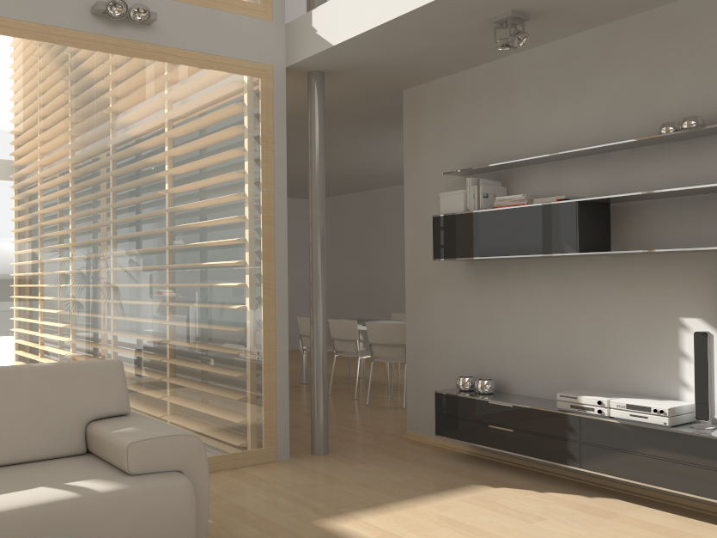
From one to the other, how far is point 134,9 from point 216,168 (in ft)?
3.54

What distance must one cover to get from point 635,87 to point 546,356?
169cm

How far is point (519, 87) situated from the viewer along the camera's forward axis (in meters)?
5.02

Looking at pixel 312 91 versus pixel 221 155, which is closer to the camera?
pixel 221 155

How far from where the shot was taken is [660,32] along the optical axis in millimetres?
4213

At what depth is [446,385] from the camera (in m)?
5.57

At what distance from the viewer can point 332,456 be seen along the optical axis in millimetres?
5280

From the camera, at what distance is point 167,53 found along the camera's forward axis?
474 cm

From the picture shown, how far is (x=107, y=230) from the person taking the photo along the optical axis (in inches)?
177

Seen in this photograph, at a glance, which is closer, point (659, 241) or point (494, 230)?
point (659, 241)

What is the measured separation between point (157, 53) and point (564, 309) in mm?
2979

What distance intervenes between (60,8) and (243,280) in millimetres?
1972

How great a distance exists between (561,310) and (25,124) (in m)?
3.34

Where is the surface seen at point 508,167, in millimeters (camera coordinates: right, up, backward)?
(981, 665, -5007)

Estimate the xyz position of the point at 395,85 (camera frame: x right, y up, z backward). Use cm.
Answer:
(28, 140, -581)

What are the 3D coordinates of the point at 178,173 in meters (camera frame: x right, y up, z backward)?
(-1.14, 0.60, -4.77)

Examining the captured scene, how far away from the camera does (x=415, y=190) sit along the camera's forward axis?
585 cm

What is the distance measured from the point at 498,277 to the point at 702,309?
1.43m

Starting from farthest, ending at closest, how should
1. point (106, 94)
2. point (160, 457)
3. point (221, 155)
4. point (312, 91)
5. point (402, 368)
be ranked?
1. point (402, 368)
2. point (312, 91)
3. point (221, 155)
4. point (106, 94)
5. point (160, 457)

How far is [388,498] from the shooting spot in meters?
4.26

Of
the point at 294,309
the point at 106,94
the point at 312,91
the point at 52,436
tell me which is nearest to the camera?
the point at 52,436

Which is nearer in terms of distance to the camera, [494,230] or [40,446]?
[40,446]

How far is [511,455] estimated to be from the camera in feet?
16.6
